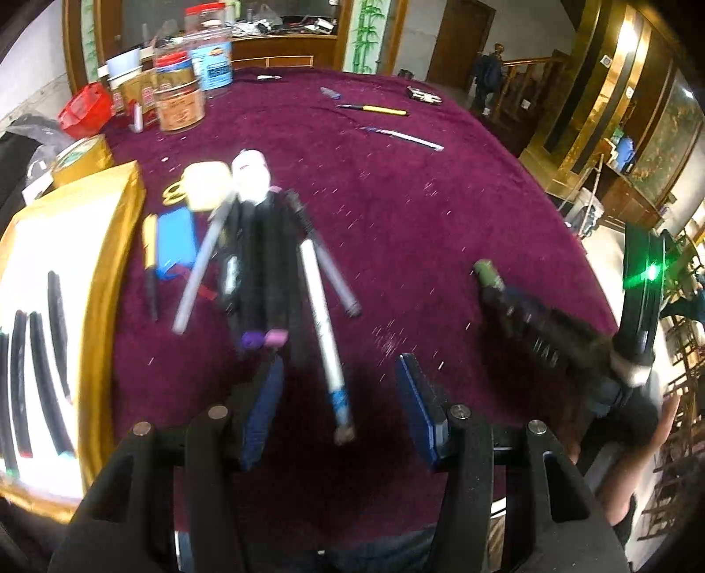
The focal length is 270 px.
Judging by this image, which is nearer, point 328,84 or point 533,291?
point 533,291

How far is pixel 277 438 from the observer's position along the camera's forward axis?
137mm

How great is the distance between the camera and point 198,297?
0.576 ft

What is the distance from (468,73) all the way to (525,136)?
2.34 metres

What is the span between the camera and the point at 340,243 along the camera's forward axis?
0.738ft

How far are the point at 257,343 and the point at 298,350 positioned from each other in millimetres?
25

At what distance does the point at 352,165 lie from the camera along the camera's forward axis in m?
0.30

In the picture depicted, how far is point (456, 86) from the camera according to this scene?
3367 millimetres

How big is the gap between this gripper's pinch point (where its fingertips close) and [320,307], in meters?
0.06

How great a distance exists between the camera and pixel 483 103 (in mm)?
2320

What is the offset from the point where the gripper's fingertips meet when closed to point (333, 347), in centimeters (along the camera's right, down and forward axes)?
(-0.4, 0.2, 3.8)

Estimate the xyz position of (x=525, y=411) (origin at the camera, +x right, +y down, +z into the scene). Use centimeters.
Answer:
(14.4, 9.4, 15.9)

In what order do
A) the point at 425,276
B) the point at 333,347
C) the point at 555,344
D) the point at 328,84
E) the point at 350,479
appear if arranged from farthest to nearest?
the point at 328,84, the point at 425,276, the point at 333,347, the point at 350,479, the point at 555,344

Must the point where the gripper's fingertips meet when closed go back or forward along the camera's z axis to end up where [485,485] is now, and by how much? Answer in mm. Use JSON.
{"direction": "back", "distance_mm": 85}

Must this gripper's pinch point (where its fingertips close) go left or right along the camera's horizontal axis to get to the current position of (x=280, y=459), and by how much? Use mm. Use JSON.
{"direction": "left", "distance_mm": 33}

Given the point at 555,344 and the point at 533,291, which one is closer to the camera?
the point at 555,344

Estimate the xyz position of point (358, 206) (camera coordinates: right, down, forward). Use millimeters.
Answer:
(18, -80, 254)

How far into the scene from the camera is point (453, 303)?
20.7 cm

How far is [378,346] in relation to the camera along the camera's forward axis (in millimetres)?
179

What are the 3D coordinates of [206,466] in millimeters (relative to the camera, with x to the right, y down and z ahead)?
(-33, 44, 52)

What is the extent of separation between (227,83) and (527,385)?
26.55 inches

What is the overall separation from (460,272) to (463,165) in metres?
0.23

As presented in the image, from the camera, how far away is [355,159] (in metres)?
0.31

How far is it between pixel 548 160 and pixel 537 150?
0.16m

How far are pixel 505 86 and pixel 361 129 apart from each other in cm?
311.1

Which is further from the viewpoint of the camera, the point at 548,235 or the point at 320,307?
the point at 548,235

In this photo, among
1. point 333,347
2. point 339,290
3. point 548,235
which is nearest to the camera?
point 333,347
